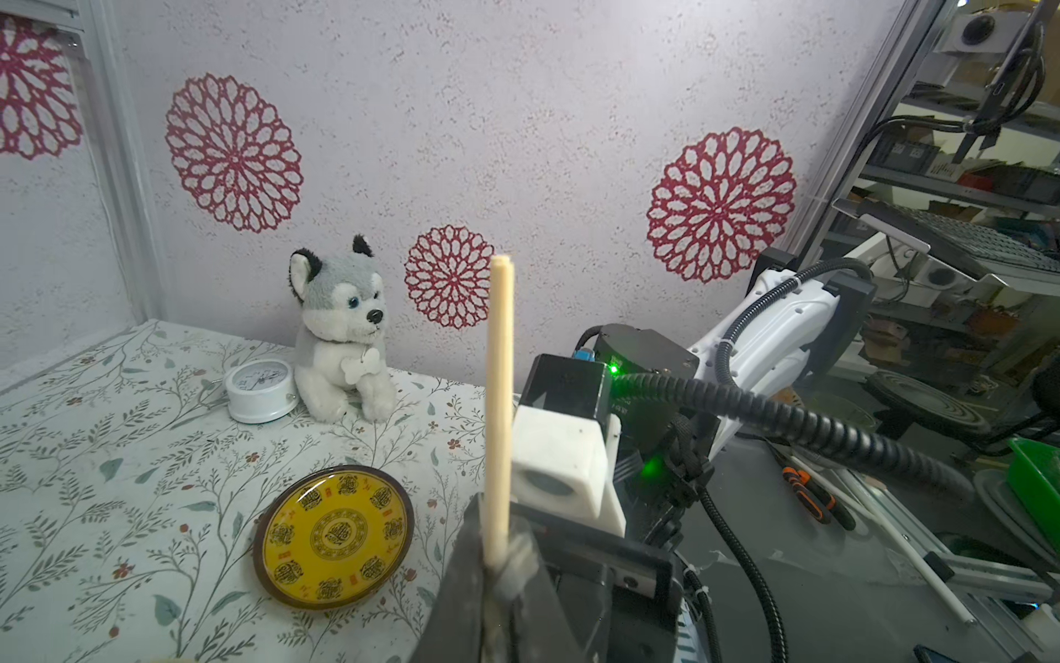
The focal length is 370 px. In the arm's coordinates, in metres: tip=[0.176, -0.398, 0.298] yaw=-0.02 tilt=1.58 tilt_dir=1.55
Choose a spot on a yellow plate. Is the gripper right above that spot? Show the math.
Yellow plate: at (333, 537)
Going straight down, the gripper lands: below the image
Offset right in the image ≈ -0.133 m
Offset up in the image ≈ 0.200 m
Image right, in the arm's axes = (cos(yaw), sin(yaw)) = (cos(-0.02), sin(-0.02)) = (1.000, -0.020)
Image up, in the arm's axes = (-sin(yaw), cos(yaw)) = (0.020, 1.000)
Move = offset right × image right + offset up × image up = -0.133 × (1.000, -0.020) + 0.200 × (0.020, 1.000) = (-0.129, 0.203) m
Goal = tip + move = (0.176, -0.398) + (-0.129, 0.203) = (0.047, -0.195) m
Distance to move = √((-0.129)² + 0.203²) = 0.241 m
Lined up (within 0.02 m)? 0.241 ≥ 0.02, so no
